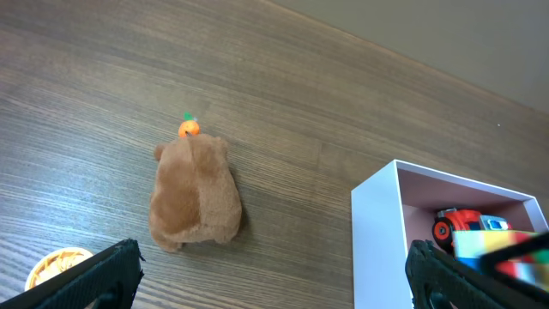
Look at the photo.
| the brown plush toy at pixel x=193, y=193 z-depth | 22cm. |
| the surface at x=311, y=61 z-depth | 47cm. |
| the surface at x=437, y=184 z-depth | 32cm. |
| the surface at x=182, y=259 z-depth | 27cm. |
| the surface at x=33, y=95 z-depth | 31cm. |
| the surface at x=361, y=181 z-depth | 38cm. |
